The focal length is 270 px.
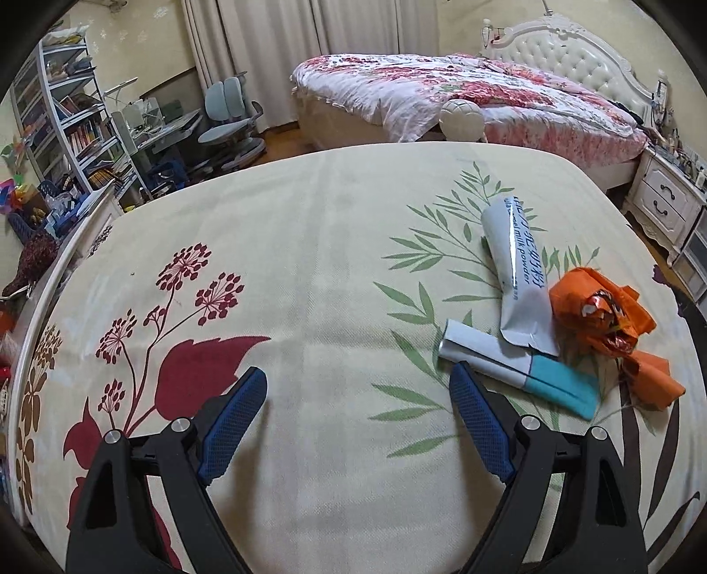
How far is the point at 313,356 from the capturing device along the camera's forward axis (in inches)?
5.18

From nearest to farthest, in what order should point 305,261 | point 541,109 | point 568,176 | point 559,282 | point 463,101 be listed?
point 559,282 → point 305,261 → point 568,176 → point 463,101 → point 541,109

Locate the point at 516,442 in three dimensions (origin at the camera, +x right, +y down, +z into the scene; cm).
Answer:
(4.8, 4.3, 6.1)

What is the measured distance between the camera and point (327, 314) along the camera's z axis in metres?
0.15

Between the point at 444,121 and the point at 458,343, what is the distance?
1.625 ft

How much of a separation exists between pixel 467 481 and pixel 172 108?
301.1 cm

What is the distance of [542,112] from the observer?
492mm

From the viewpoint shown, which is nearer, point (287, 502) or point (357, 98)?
point (287, 502)

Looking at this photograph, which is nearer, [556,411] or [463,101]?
[556,411]

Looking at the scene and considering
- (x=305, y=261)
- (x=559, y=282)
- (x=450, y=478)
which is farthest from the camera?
(x=305, y=261)

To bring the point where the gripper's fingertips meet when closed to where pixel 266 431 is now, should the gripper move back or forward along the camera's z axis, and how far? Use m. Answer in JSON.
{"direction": "back", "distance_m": 0.020}

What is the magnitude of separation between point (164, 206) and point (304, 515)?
380 millimetres

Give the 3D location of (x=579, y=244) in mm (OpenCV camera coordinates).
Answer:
(176, -41, 156)

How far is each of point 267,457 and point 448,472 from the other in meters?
0.08

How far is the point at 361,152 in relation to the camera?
27.2cm

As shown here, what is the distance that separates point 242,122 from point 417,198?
2.22 metres

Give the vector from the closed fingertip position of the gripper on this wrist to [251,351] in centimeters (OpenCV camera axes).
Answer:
(-5.6, -0.5, 0.7)

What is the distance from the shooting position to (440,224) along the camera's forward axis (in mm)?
181

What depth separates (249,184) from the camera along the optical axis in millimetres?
263

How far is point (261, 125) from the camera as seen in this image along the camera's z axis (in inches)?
86.84

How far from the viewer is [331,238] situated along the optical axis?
0.18 m

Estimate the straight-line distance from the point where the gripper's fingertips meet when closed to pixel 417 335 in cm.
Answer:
3.5

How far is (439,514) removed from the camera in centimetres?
7.9

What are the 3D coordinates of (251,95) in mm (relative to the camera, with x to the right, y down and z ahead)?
(-982, -1909, 1902)

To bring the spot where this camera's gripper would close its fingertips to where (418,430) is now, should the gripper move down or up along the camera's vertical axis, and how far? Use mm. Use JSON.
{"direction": "down", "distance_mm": 22}

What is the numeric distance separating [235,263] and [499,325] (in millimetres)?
178

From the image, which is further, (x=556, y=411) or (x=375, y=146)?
(x=375, y=146)
